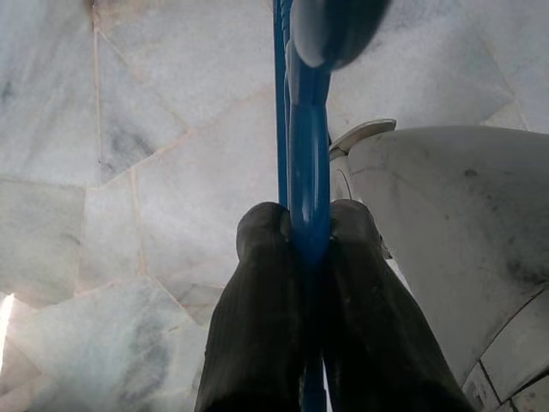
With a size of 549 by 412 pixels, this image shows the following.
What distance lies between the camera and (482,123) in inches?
22.06

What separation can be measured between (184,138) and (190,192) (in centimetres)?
9.9

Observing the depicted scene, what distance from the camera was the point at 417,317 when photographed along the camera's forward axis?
0.061m

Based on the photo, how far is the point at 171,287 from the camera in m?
0.697

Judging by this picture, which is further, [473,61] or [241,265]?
[473,61]

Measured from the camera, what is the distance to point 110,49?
0.583m

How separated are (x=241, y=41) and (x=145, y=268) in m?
0.463

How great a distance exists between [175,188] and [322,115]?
0.596 m

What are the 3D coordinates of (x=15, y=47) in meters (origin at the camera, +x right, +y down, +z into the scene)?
(-0.454, -0.282, 0.591)

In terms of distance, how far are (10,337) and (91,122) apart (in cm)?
53.5

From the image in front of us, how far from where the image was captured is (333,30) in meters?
0.064

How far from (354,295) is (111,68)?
2.166ft

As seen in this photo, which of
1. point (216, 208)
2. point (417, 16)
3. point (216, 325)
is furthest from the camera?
point (216, 208)

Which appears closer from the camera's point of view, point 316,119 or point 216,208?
point 316,119

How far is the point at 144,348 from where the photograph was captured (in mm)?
741

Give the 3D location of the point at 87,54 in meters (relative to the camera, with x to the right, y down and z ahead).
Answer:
(-0.325, -0.268, 0.587)

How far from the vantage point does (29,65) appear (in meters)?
0.596

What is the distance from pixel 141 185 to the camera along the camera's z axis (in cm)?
63.7

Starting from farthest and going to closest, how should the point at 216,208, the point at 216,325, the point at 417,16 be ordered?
the point at 216,208 → the point at 417,16 → the point at 216,325

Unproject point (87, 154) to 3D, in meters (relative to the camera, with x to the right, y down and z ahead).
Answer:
(-0.346, -0.099, 0.627)

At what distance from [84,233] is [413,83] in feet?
2.173

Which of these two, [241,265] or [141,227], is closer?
[241,265]

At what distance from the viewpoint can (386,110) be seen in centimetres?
56.1
